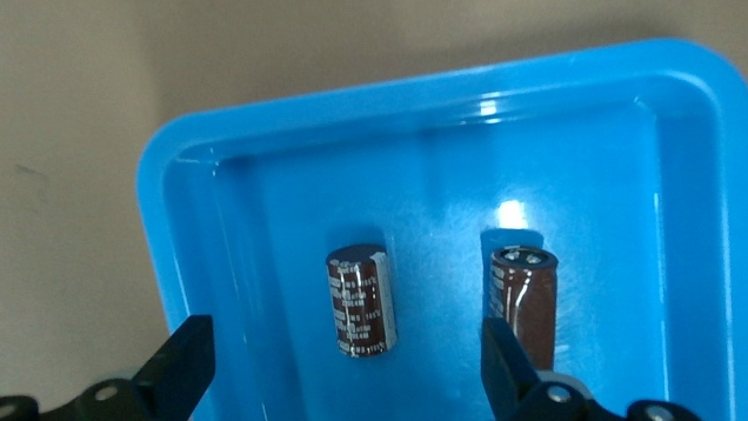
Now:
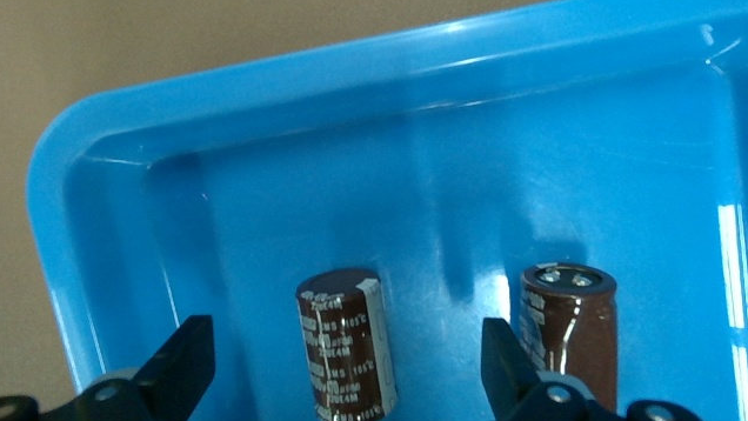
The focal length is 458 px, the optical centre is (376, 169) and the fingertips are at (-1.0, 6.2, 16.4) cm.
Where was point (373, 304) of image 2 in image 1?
[381, 271]
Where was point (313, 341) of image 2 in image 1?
[337, 295]
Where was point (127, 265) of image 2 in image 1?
[202, 235]
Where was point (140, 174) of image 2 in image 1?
[210, 169]
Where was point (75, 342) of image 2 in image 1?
[167, 288]
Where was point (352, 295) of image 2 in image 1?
[366, 263]
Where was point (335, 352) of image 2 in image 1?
[353, 303]
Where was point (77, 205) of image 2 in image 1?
[170, 192]
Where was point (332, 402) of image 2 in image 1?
[350, 338]
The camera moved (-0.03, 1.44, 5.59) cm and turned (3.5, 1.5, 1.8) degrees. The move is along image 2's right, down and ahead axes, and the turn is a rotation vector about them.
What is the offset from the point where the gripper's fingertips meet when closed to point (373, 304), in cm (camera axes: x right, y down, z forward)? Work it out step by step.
In image 1: (381, 271)
Lens distortion: small
Corrected for the turn = (381, 271) rotated by (-3.5, -1.5, -1.8) degrees = (373, 301)
Shift in y = 301 - 304 = -3 px, too small to triangulate
Depth by eye ≈ 14.9 cm
Right of the camera = (x - centre x) · depth / focal length = (373 - 376) · 14.9 / 458 = -0.1 cm
Down from the camera = (y - centre y) · depth / focal length = (304 - 169) · 14.9 / 458 = 4.4 cm
From the fingertips = (right, down, depth) - fingertips = (-0.1, 4.4, 14.9) - (-1.0, 6.2, 16.4) = (0.9, -1.8, -1.5) cm
Between the fingers? no
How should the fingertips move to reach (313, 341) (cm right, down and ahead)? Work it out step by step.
In image 1: (337, 295)
Lens distortion: small
Corrected for the turn = (337, 295) rotated by (-3.5, -1.5, -1.8) degrees = (329, 327)
Shift in x = 329 - 313 = 16 px
Pixels from centre = 329 - 376 = -47 px
Depth = (focal length · move right - pixels from centre · move ahead) / shift = (458 · (-0.03) - (-47) · 5.59) / 16 = (-13.74 - (-262.73)) / 16 = 248.99 / 16 = 15.6 cm
Right of the camera = (x - centre x) · depth / focal length = (313 - 376) · 15.6 / 458 = -2.1 cm
Down from the camera = (y - centre y) · depth / focal length = (341 - 169) · 15.6 / 458 = 5.9 cm
From the fingertips = (right, down, depth) - fingertips = (-2.1, 5.9, 15.6) - (-1.0, 6.2, 16.4) = (-1.1, -0.3, -0.8) cm
Between the fingers? yes
